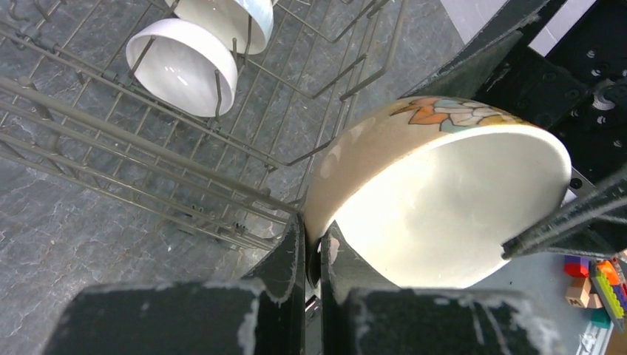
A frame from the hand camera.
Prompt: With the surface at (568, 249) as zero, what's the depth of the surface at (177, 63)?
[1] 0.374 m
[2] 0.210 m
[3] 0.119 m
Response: [2] 0.210 m

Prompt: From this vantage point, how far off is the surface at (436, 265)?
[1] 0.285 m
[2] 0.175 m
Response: [2] 0.175 m

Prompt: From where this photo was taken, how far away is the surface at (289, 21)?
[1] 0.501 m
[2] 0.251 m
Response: [1] 0.501 m

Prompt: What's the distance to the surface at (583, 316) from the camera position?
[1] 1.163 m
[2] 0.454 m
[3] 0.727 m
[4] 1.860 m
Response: [3] 0.727 m

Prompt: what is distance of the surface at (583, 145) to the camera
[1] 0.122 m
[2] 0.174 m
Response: [2] 0.174 m

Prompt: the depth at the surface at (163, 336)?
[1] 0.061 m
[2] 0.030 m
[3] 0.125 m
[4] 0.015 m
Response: [2] 0.030 m

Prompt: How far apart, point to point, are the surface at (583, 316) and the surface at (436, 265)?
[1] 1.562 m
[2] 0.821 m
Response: [2] 0.821 m

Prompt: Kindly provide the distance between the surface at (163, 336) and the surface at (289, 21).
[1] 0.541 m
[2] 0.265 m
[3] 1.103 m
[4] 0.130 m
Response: [1] 0.541 m

